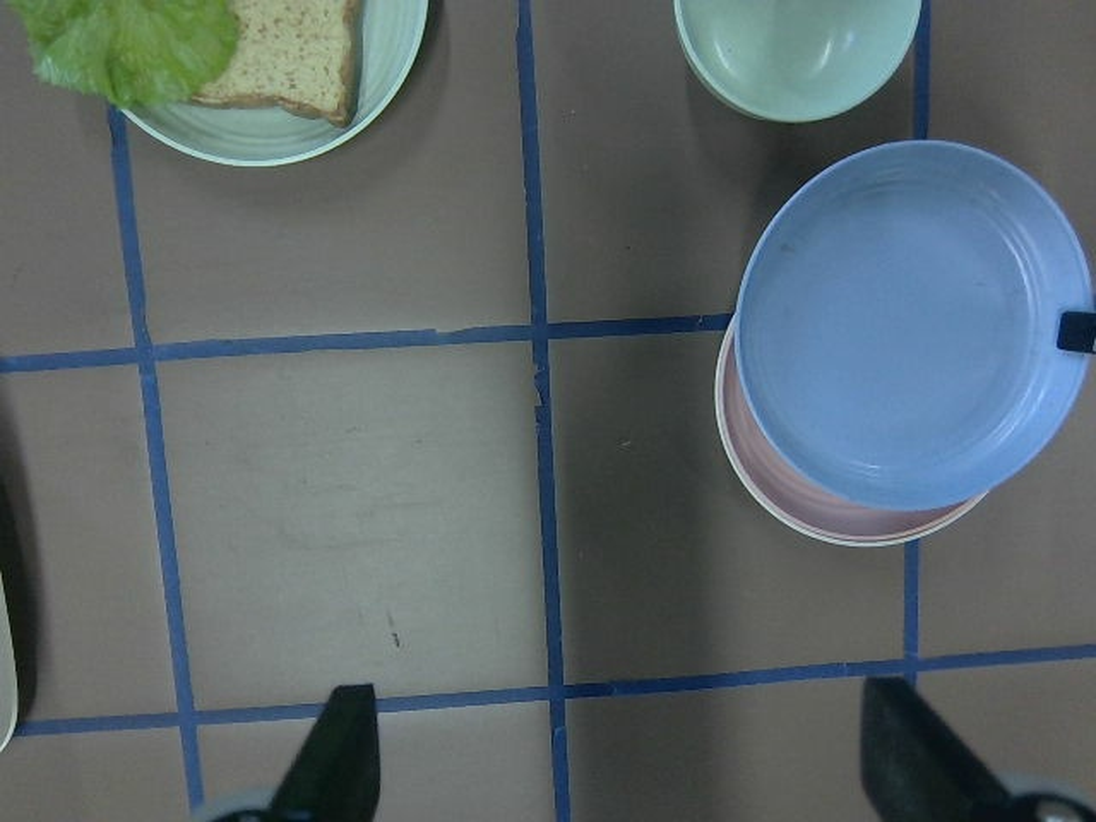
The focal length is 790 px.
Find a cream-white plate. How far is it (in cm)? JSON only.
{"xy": [218, 136], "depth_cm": 46.5}
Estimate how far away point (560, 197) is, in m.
0.490
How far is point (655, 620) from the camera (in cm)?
53.0
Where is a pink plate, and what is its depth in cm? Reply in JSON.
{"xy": [819, 514], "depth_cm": 50.7}
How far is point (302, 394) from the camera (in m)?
0.496
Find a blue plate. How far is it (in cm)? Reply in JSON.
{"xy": [911, 283], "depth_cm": 49.6}
